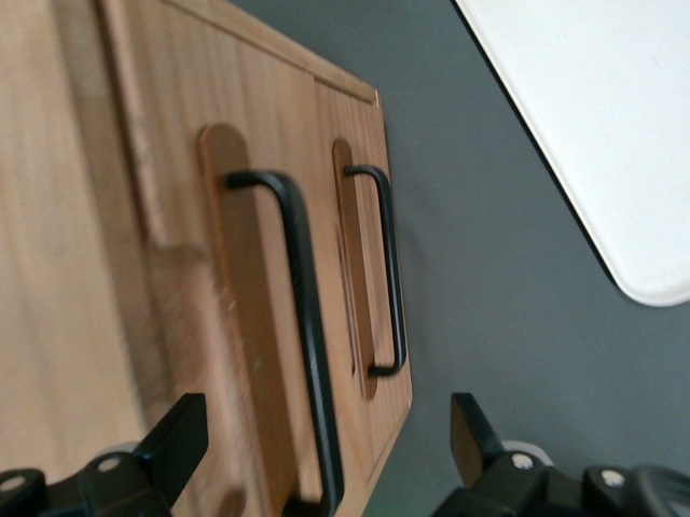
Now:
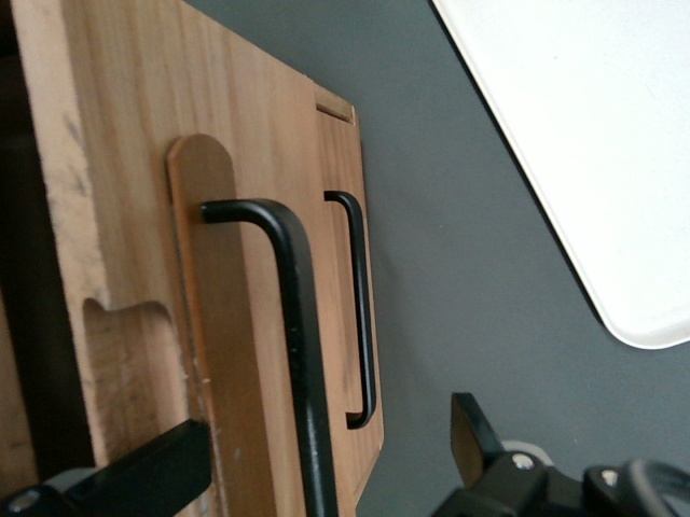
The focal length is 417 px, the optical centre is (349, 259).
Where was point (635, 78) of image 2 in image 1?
[642, 52]
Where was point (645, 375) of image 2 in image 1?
[656, 330]
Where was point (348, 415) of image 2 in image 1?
[381, 367]
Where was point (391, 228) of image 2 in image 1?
[416, 203]
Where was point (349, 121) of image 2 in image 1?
[373, 103]
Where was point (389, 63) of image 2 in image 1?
[411, 49]
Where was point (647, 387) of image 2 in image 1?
[658, 341]
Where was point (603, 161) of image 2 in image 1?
[612, 131]
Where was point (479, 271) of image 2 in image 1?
[498, 240]
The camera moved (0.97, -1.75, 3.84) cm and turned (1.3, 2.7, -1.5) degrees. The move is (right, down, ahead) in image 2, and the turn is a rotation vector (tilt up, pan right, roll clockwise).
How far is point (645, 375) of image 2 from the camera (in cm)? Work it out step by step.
Same point in image 1: (656, 330)
Lens distortion: small
With the camera's turn undone = (656, 330) rotated by (-1.3, -2.7, 1.5) degrees = (626, 345)
Shift in y = 345 - 375 = -30 px
Pixels from centre = 345 - 259 = 86 px
Depth = (focal length * move down - pixels from centre * move ahead) / shift = (417 * (-1.75) - 86 * 3.84) / (-30) = (-729.75 - 330.24) / (-30) = -1059.99 / (-30) = 35.3 cm
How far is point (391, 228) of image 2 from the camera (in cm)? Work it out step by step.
Same point in image 1: (416, 203)
Lens distortion: small
With the camera's turn undone = (416, 203) rotated by (-1.3, -2.7, 1.5) degrees = (397, 214)
Shift in y = 214 - 228 = -14 px
Pixels from centre = 214 - 259 = -45 px
Depth = (focal length * move down - pixels from centre * move ahead) / shift = (417 * (-1.75) - (-45) * 3.84) / (-14) = (-729.75 - (-172.8)) / (-14) = -556.95 / (-14) = 39.8 cm
